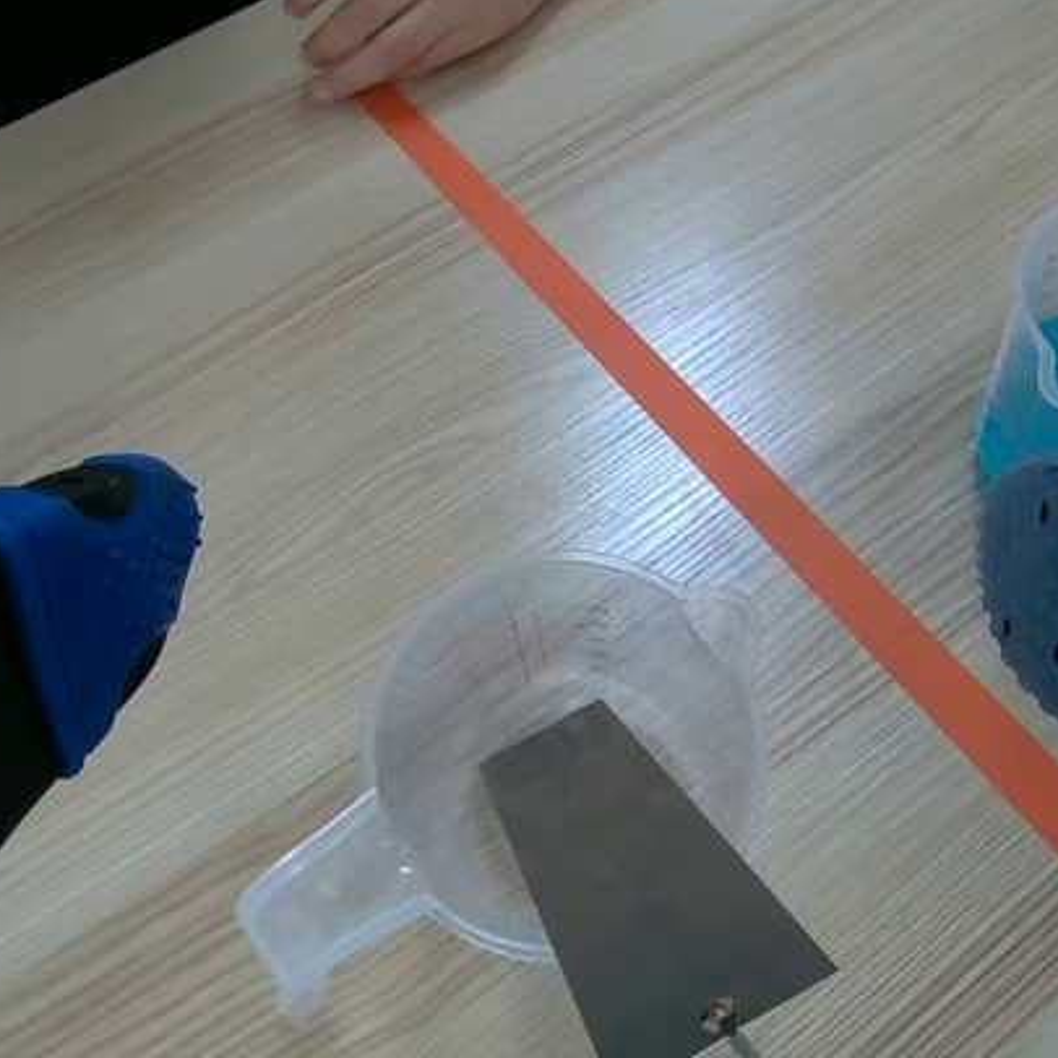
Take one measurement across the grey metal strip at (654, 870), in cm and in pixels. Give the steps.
Physical size ≈ 4.2 cm
Opposite edges: (545, 932), (718, 835)
Apparent size = sqrt((718 - 545)^2 + (932 - 835)^2) = 198 px
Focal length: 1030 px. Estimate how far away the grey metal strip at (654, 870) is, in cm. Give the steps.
Depth = focal length * physical size / apparent size = 1030 * 4.2 / 198 = 21.8 cm
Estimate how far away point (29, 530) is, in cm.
8.6
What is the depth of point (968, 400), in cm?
36.7
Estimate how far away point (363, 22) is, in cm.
44.8
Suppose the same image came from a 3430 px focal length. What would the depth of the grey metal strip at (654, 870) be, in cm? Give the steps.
Depth = focal length * physical size / apparent size = 3430 * 4.2 / 198 = 72.8 cm
